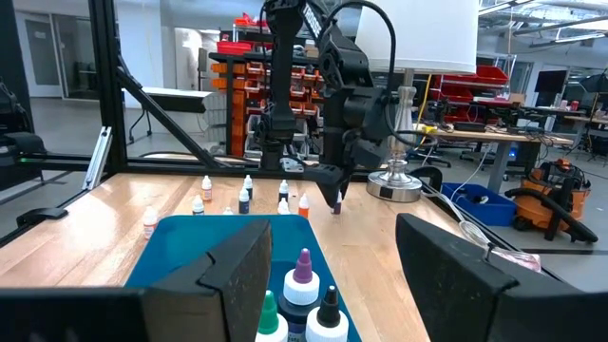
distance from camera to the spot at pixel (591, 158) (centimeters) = 422
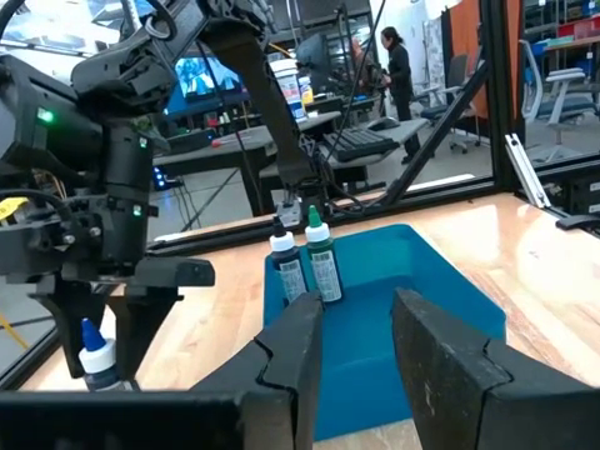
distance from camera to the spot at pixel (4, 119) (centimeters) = 26
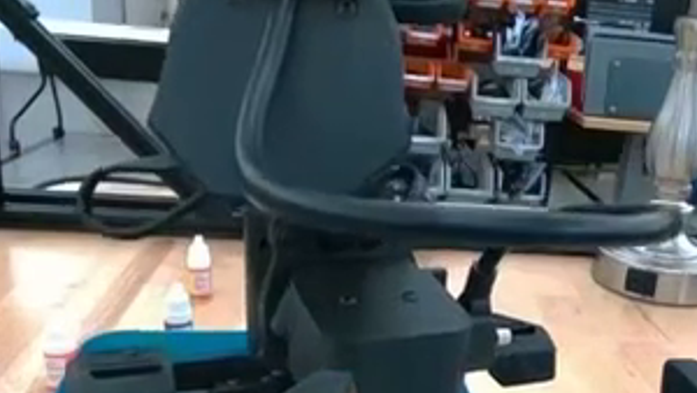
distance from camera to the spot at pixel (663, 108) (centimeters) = 68
